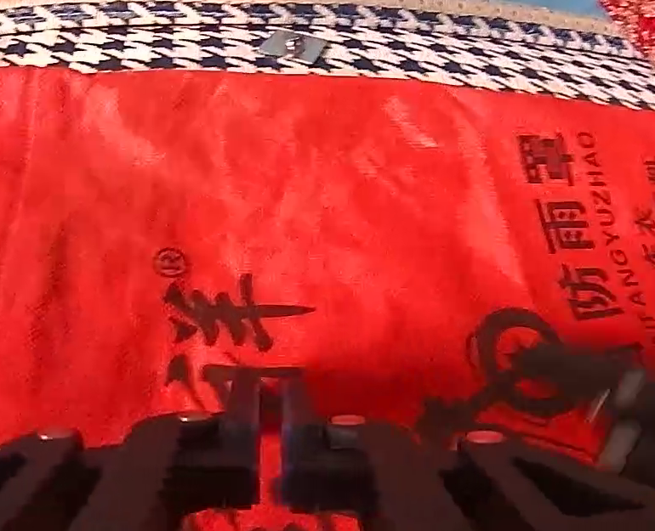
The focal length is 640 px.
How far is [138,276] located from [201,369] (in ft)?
0.125

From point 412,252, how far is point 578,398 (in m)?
0.076

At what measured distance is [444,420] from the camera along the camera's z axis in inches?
7.28

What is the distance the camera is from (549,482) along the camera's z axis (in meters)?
0.086

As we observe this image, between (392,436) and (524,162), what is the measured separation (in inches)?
7.14

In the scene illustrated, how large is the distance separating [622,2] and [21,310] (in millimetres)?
424

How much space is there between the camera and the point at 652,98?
35.3 centimetres

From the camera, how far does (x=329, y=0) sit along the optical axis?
329mm

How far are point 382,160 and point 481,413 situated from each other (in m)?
0.103

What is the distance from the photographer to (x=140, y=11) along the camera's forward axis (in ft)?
0.998

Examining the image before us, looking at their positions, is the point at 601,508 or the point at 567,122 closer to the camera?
the point at 601,508

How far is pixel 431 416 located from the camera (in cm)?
18.5

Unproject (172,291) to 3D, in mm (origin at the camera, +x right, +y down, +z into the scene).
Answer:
(-48, 8, 193)

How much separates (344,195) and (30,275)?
112 millimetres

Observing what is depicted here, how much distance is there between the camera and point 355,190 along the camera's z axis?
0.760 ft

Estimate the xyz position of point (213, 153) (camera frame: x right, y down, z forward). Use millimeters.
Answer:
(-41, -41, 227)

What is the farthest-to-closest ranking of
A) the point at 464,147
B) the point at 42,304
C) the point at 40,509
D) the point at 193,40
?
the point at 193,40
the point at 464,147
the point at 42,304
the point at 40,509

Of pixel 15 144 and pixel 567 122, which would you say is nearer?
pixel 15 144

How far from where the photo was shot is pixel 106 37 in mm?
300

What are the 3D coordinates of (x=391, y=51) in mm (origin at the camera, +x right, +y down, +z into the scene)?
(35, -112, 323)

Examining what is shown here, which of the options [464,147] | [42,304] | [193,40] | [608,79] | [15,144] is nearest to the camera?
[42,304]

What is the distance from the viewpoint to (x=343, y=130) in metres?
0.240

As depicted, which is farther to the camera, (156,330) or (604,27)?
(604,27)
